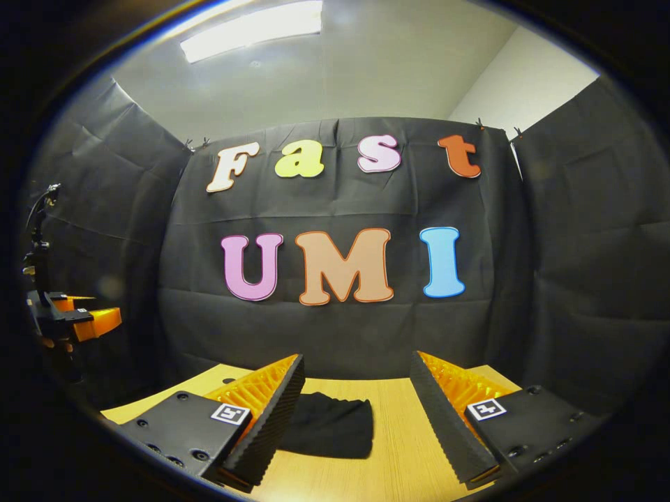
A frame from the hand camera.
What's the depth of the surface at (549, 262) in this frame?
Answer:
About 661 millimeters from the camera.
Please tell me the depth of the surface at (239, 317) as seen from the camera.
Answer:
The camera is 862 millimeters from the surface at (239, 317).
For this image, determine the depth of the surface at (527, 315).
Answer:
Around 678 millimeters.
